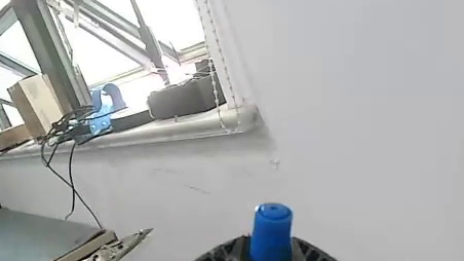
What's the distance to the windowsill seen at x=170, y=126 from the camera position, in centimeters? 87.5 cm.
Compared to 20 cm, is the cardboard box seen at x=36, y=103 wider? No.
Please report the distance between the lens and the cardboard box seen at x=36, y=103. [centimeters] 141.8 cm.
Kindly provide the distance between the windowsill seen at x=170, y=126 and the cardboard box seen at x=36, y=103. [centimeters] 78.5 cm.
